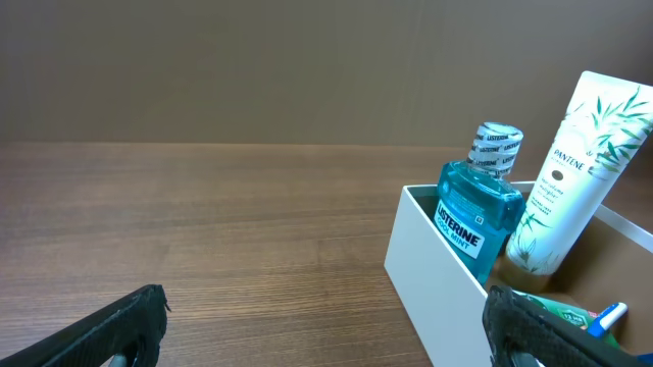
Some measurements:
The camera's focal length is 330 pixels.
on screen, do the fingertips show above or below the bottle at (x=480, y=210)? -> Below.
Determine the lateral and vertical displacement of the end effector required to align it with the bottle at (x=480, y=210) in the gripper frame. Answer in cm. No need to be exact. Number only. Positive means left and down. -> -12, 6
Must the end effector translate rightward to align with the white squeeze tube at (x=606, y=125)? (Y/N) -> Y.
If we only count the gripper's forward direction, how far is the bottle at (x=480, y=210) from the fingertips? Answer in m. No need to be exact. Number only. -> 0.15
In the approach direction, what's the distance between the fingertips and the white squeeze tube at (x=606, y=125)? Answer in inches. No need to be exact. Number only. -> 7
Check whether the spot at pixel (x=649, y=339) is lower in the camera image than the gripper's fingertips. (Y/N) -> Y.
